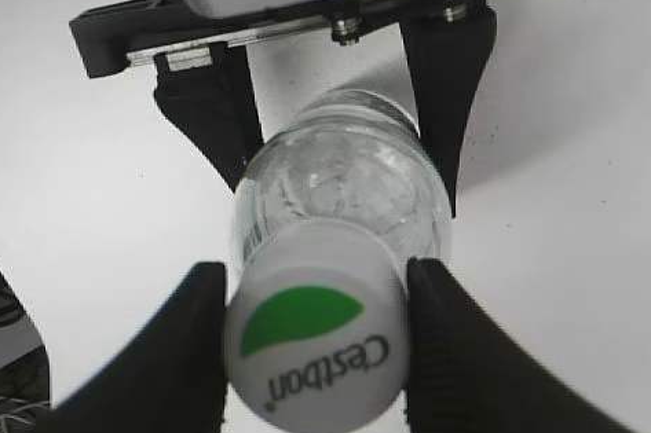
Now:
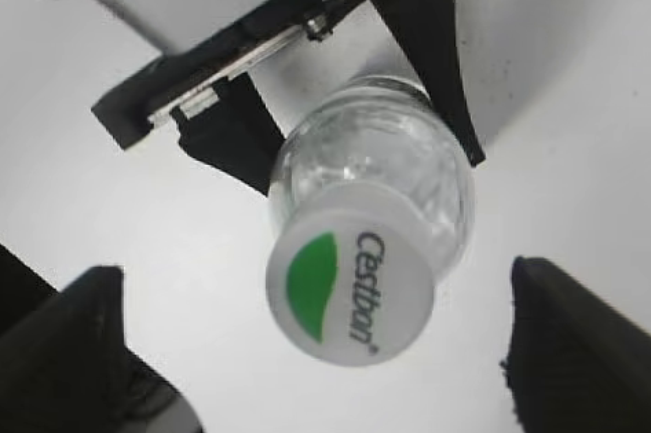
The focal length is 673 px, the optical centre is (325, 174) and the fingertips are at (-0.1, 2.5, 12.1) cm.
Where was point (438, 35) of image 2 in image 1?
[459, 82]
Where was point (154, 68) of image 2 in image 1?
[155, 5]
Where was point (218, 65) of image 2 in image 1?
[225, 29]
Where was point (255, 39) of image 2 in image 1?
[277, 19]
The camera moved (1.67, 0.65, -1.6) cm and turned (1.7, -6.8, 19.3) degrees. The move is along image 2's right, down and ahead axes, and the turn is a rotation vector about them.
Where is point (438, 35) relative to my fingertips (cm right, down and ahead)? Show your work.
Same point in image 1: (459, 82)
Lens distortion: small
With the camera's turn undone = (459, 82) rotated by (-1.7, 6.8, -19.3) degrees = (506, 46)
Disparity in x = 506 − 438 = 68 px
Pixels from centre = 506 − 325 = 181 px
Depth = (focal length × move right − pixels from centre × move ahead) / disparity = (673 × 1.67 − 181 × (-1.6)) / 68 = (1123.91 − (-289.6)) / 68 = 1413.51 / 68 = 20.8 cm
Right of the camera = (x − centre x) × depth / focal length = (438 − 325) × 20.8 / 673 = 3.5 cm
Down from the camera = (y − centre y) × depth / focal length = (35 − 174) × 20.8 / 673 = -4.3 cm
Offset = (right, down, depth) − fingertips = (3.5, -4.3, 20.8) − (-0.1, 2.5, 12.1) = (3.6, -6.8, 8.7) cm
Between the fingers? no
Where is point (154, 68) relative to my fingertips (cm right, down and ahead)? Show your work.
Same point in image 1: (155, 5)
Lens distortion: small
With the camera's turn undone = (155, 5) rotated by (-1.7, 6.8, -19.3) degrees = (196, 80)
Disparity in x = 196 − 154 = 42 px
Pixels from centre = 196 − 325 = -129 px
Depth = (focal length × move right − pixels from centre × move ahead) / disparity = (673 × 1.67 − (-129) × (-1.6)) / 42 = (1123.91 − 206.4) / 42 = 917.51 / 42 = 21.8 cm
Right of the camera = (x − centre x) × depth / focal length = (154 − 325) × 21.8 / 673 = -5.5 cm
Down from the camera = (y − centre y) × depth / focal length = (68 − 174) × 21.8 / 673 = -3.4 cm
Offset = (right, down, depth) − fingertips = (-5.5, -3.4, 21.8) − (-0.1, 2.5, 12.1) = (-5.4, -5.9, 9.7) cm
Between the fingers? no
